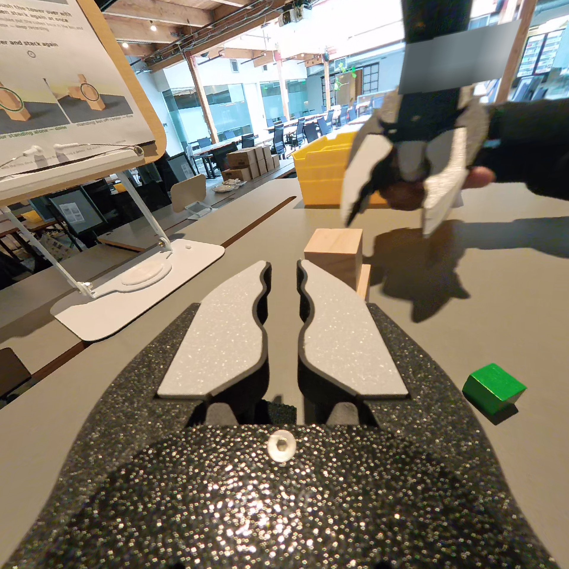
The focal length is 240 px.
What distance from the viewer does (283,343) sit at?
226 mm

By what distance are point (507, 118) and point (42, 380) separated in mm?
530

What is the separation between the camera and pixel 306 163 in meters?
0.454

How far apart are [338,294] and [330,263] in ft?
0.266

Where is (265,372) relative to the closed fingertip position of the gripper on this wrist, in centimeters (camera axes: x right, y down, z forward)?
(-0.6, 3.8, -6.8)

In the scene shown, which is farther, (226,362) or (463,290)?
(463,290)

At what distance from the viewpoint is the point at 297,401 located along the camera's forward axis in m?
0.180

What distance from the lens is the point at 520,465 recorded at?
130 mm

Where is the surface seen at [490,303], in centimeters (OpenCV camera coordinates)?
(19.1, 1.8, 22.1)

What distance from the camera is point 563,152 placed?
22.9 centimetres

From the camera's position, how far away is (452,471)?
0.165 feet

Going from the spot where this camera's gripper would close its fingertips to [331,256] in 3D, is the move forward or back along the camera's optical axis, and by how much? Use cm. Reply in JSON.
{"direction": "forward", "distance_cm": 3.0}

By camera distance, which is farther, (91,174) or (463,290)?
(91,174)

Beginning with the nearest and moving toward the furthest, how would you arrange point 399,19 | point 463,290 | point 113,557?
point 113,557 < point 463,290 < point 399,19

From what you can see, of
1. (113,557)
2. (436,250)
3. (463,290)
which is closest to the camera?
(113,557)

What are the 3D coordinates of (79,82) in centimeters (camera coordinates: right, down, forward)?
(-26.8, -26.3, 31.1)

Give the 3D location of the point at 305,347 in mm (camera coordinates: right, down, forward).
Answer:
(7, 20, 77)

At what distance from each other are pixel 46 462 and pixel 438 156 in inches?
14.84

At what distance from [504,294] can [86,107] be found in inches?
21.26

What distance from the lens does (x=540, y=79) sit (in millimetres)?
3264

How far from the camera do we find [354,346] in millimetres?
78

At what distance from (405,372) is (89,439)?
0.081 m

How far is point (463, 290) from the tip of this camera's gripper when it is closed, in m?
0.206

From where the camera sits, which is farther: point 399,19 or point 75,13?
point 399,19

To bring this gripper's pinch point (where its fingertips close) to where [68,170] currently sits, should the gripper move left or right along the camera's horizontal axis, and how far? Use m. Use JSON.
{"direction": "left", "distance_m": 0.266}

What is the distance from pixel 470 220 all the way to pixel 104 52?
569 mm

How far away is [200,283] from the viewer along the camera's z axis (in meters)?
0.337
